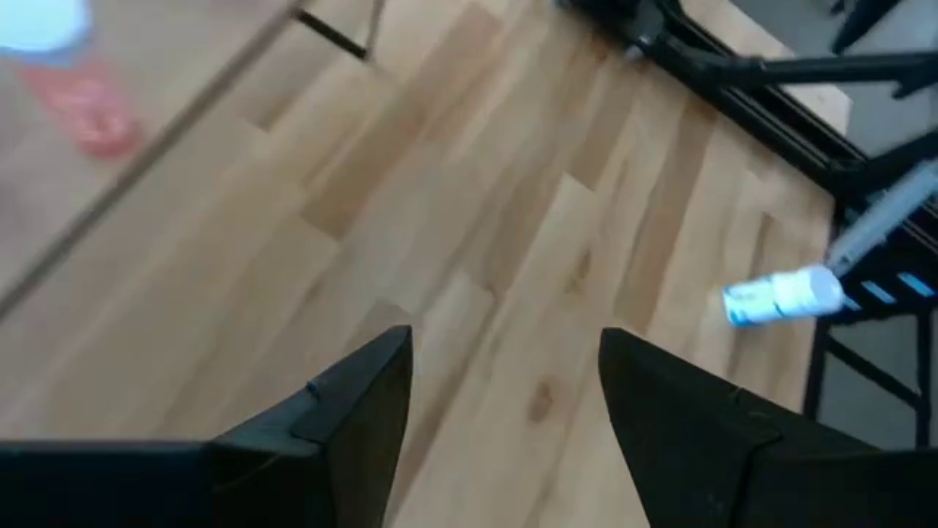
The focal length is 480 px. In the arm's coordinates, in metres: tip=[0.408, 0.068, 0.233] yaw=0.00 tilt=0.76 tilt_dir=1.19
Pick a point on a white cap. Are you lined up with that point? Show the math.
White cap: pixel (41, 24)
Going straight down, the gripper lands at: (373, 409)
Error right in the picture ≈ -0.126 m
Error up in the picture ≈ 0.090 m
Picture right, in the arm's axes = (cos(yaw), sin(yaw)) = (cos(0.00), sin(0.00)) = (1.000, 0.000)
Picture up, in the arm's axes = (-sin(yaw), cos(yaw)) = (0.000, 1.000)
Move = error right × picture right + error up × picture up = -0.126 × (1.000, 0.000) + 0.090 × (0.000, 1.000) = (-0.126, 0.090) m
Goal = tip + move = (0.408, 0.068) + (-0.126, 0.090) = (0.282, 0.158) m
Distance to move = √((-0.126)² + 0.090²) = 0.155 m
Lined up (within 0.02 m)? 0.155 ≥ 0.02, so no
